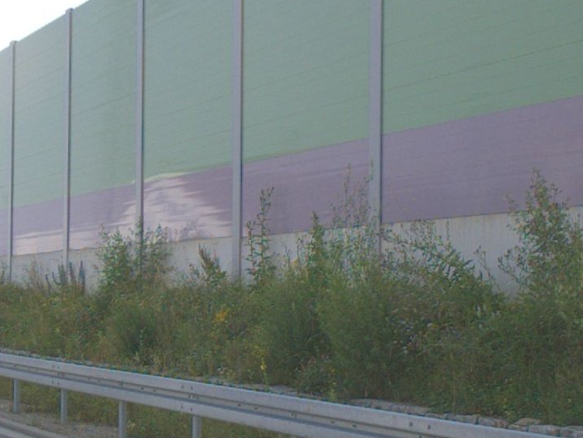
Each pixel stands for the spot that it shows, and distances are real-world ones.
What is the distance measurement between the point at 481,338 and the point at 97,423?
600 centimetres

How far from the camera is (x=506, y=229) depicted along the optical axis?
542 inches

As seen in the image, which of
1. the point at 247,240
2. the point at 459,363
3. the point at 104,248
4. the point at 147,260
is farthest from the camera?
the point at 104,248

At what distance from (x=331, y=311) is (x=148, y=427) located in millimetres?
3099

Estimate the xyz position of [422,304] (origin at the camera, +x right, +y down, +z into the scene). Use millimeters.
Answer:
(1370, 855, 13846)

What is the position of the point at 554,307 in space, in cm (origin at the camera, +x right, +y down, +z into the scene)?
(236, 76, 1195)

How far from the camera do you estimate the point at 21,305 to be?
84.7 ft

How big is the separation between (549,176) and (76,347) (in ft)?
31.7

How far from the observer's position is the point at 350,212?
1448 centimetres

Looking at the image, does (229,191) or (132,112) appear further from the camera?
(132,112)

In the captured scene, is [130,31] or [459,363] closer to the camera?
[459,363]

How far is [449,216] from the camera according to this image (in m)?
14.6

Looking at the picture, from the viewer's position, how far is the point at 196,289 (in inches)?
743

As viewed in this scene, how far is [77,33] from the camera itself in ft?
83.7

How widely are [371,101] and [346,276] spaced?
3.08 meters

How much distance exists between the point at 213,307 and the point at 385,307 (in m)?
5.42

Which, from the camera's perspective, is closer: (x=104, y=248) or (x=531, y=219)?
(x=531, y=219)

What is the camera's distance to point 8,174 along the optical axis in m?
29.4

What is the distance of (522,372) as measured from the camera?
1159 cm

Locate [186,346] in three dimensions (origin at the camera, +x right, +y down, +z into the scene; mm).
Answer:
(-1404, 1629, 17360)

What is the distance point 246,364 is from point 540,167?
5.50 metres

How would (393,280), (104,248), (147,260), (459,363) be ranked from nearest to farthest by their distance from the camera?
(459,363), (393,280), (147,260), (104,248)

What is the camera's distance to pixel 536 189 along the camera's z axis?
11.1 meters
